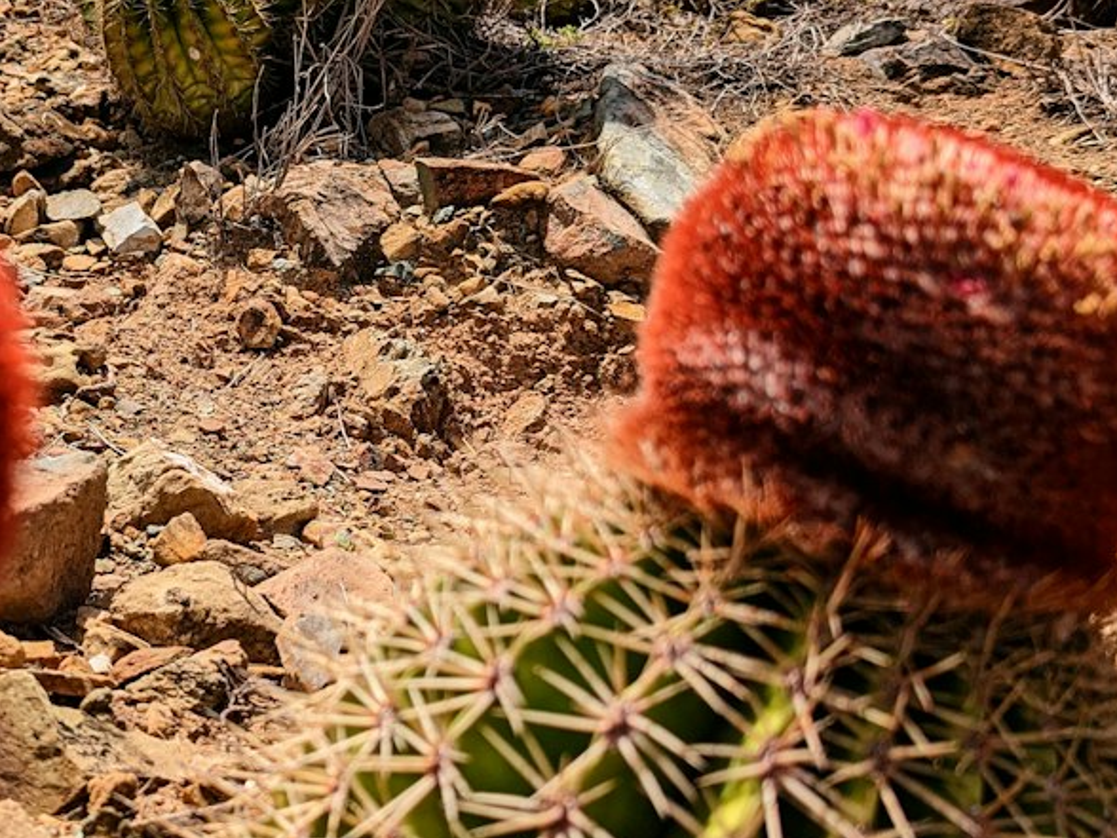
### how far away is the rock at pixel (196, 610) from the camera in this shot
(Unit: m)
1.054 m

### depth check: the spot at pixel (380, 810) vs the spot at pixel (487, 227), which is farther
the spot at pixel (487, 227)

### Distance, the rock at pixel (196, 610) to the spot at pixel (755, 719) in m?
0.426 m

### The spot at pixel (755, 719) — depth in m?
0.670 m

### What depth would a depth sensor at the camera report for the spot at pixel (745, 291) in m?
0.689 m

### Could you tell me how far apart the spot at pixel (745, 291) and the spot at pixel (487, 227) really are in m?
0.758 m

